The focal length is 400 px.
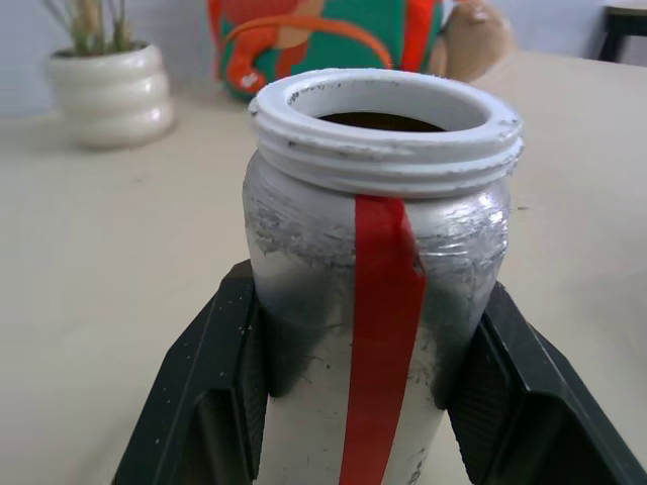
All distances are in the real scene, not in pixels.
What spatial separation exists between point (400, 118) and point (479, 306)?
3.7cm

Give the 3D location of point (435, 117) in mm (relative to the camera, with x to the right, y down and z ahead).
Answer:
(21, -23, 73)

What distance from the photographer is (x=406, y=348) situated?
0.203 feet

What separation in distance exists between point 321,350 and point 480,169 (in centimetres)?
3.6

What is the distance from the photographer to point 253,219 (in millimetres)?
64

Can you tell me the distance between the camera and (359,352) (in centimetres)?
6.2

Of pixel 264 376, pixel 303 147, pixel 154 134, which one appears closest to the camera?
pixel 303 147

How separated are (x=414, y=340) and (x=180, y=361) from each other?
0.036 m

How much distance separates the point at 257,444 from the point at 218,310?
0.024 metres

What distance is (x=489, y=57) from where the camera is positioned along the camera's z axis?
17.65 inches

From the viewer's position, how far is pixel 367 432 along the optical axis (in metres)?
0.072

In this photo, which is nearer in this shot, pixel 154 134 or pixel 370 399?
pixel 370 399

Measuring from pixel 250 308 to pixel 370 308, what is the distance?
0.87 inches

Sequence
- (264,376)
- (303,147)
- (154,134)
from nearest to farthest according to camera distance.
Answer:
(303,147), (264,376), (154,134)

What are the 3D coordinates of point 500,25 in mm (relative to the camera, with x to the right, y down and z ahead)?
(195, -237, 432)

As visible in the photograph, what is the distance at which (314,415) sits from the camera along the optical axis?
0.072 m

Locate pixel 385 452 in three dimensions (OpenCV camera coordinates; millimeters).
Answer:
(12, 40, 75)

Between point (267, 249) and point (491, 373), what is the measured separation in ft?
0.132

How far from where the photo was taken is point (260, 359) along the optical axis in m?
0.071

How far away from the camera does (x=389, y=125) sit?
76 millimetres

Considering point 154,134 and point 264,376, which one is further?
point 154,134

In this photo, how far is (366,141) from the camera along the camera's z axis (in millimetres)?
53
